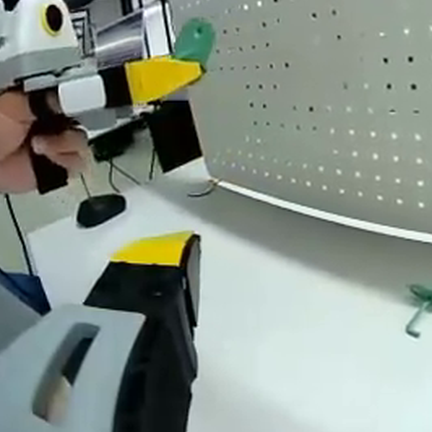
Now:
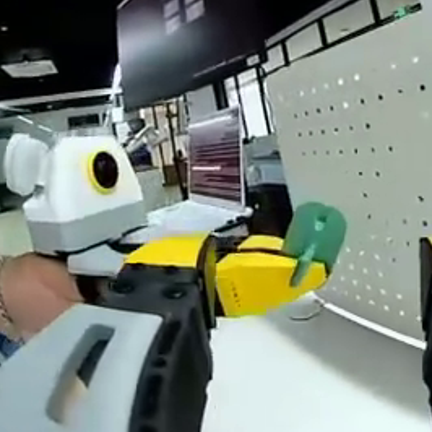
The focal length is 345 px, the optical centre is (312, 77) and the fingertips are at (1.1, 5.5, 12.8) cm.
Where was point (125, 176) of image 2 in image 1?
[62, 26]
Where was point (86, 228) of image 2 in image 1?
[39, 59]
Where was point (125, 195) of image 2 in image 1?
[66, 39]
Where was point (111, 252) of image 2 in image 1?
[54, 78]
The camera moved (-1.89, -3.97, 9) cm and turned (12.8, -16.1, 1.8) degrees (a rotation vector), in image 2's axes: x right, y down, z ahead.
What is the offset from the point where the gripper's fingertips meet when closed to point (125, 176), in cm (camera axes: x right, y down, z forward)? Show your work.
Match in image 1: (62, 26)
Lens distortion: too large to triangulate
Depth ≈ 18.4 cm
Right of the camera ≈ -11.5 cm
Down from the camera ≈ 6.1 cm
From the fingertips = (right, down, depth) - fingertips = (-11.5, 6.1, 18.4) - (1.1, 5.5, 12.8) = (-12.6, 0.6, 5.6) cm
Between the fingers? no
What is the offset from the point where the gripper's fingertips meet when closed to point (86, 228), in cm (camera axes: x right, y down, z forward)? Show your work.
Match in image 1: (39, 59)
Lens distortion: too large to triangulate
Depth ≈ 14.8 cm
Right of the camera ≈ -12.6 cm
Down from the camera ≈ 8.4 cm
From the fingertips = (right, down, depth) - fingertips = (-12.6, 8.4, 14.8) - (1.1, 5.5, 12.8) = (-13.7, 2.9, 2.0) cm
Between the fingers? no
